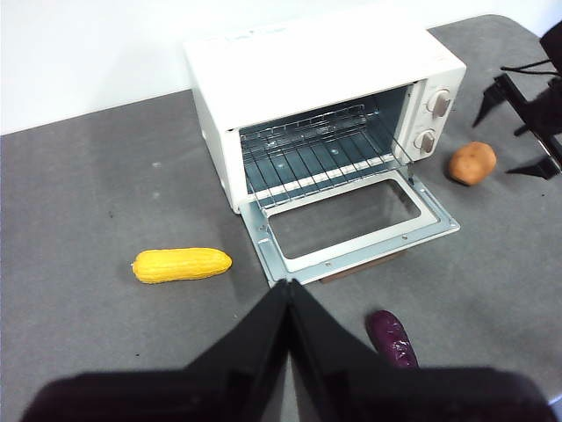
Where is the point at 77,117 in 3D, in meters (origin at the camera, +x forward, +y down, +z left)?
(0.808, -0.190, 0.423)

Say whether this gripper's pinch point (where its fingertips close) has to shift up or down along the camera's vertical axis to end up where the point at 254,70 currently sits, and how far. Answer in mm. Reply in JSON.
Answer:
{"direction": "up", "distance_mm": 222}

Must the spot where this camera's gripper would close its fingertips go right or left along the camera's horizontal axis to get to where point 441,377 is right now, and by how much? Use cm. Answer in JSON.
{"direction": "right", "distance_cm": 2.0}

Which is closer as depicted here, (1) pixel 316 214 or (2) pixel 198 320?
(2) pixel 198 320

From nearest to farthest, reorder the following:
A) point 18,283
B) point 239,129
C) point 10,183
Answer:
point 239,129 < point 18,283 < point 10,183

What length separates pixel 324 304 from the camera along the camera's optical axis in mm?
561

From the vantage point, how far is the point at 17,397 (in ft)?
1.60

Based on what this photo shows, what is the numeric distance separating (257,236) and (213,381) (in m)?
0.53

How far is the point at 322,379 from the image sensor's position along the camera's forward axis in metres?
0.07

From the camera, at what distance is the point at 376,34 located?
596mm

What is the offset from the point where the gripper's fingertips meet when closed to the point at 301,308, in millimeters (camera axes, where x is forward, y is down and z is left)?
(-17, -4, -3)

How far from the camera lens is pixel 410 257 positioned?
23.89 inches

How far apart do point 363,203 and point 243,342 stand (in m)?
0.60

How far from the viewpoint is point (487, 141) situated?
75.9 centimetres

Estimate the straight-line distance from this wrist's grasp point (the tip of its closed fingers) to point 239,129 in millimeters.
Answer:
395

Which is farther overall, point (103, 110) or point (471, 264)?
point (103, 110)

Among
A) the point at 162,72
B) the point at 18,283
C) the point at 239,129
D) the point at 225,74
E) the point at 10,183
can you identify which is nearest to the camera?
the point at 239,129

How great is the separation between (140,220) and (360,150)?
390mm

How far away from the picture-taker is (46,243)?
0.62 m

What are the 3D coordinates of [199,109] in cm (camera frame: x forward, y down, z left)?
(63.5, -16.3, 14.0)

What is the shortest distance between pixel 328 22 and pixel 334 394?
64.5 centimetres

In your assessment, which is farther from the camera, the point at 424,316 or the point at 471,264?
the point at 471,264

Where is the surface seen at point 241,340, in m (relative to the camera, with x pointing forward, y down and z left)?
(0.089, 0.029, 0.010)

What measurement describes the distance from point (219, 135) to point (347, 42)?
243 mm

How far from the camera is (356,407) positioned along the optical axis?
51mm

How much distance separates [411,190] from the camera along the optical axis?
2.105ft

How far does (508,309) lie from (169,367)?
463 millimetres
